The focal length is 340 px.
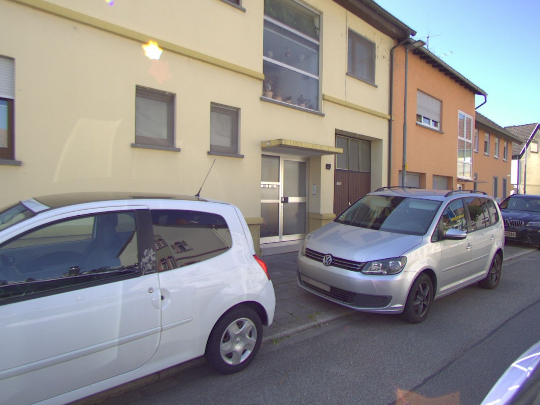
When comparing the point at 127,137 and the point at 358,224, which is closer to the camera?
the point at 358,224

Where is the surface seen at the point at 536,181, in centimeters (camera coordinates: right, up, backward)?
(3207, 252, -4199)

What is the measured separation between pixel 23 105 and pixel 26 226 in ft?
11.7

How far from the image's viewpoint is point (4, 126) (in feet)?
14.8

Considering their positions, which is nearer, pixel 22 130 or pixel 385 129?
pixel 22 130

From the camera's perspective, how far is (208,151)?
659 cm

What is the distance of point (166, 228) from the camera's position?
119 inches

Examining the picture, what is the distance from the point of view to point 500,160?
2483cm

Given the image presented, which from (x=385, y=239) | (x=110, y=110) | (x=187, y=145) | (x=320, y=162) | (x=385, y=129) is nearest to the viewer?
(x=385, y=239)

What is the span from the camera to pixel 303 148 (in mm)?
7916

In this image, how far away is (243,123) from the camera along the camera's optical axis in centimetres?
721

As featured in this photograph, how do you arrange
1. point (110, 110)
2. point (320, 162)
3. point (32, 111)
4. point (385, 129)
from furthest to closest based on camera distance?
point (385, 129) → point (320, 162) → point (110, 110) → point (32, 111)

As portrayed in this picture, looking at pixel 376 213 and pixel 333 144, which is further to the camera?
pixel 333 144

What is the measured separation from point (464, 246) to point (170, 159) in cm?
495

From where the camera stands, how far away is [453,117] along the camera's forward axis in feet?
50.9

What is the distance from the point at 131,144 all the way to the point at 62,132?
1.03 meters

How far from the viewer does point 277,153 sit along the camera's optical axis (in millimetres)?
8490

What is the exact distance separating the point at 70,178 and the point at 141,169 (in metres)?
1.13

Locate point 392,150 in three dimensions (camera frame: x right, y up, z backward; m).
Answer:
(4.08, 1.70, -11.45)

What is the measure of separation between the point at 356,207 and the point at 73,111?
4.72 m

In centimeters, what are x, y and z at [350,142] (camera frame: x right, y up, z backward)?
(255, 184, -1076)

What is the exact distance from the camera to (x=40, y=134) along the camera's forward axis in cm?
467

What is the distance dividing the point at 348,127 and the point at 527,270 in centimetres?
532
